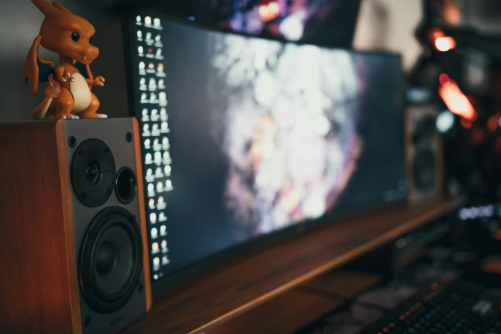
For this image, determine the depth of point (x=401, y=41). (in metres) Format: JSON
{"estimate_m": 1.96}
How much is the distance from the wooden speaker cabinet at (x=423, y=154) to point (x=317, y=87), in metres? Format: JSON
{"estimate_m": 0.40}
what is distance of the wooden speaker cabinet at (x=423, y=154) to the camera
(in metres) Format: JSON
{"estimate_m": 1.60}
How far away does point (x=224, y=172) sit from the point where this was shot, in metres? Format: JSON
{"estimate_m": 1.15}
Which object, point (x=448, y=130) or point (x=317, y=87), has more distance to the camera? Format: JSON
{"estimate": "point (x=448, y=130)"}
